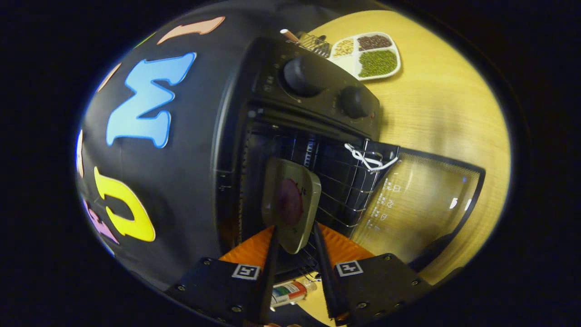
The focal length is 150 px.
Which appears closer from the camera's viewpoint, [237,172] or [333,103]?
[237,172]

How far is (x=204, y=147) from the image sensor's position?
345mm

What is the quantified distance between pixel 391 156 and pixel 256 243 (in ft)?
0.524

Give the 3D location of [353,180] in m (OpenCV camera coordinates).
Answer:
(0.072, 0.019, 0.159)

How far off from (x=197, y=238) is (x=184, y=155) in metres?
0.325

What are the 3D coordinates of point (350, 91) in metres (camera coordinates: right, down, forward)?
(0.055, -0.080, 0.111)

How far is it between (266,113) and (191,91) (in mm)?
375

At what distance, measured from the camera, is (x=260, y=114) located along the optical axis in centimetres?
8.9

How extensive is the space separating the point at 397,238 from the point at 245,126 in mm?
232

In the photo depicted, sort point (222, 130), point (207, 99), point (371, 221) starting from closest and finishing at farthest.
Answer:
point (222, 130) < point (371, 221) < point (207, 99)

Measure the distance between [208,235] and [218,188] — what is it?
18.41 inches

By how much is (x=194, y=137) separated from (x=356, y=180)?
0.394 metres

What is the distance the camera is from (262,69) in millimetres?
73

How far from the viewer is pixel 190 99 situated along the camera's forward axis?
0.285 metres

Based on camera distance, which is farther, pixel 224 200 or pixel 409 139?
pixel 409 139

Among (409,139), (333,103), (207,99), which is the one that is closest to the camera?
(333,103)

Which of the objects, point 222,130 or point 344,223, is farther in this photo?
point 344,223

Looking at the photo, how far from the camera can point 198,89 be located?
285 mm

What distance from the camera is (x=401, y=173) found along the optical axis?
5.88 inches

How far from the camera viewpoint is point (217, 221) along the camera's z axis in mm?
86

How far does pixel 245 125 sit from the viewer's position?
84 mm

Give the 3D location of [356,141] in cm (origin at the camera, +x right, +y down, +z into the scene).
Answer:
(7.5, -3.3, 15.2)

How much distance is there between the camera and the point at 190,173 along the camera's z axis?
1.113 ft
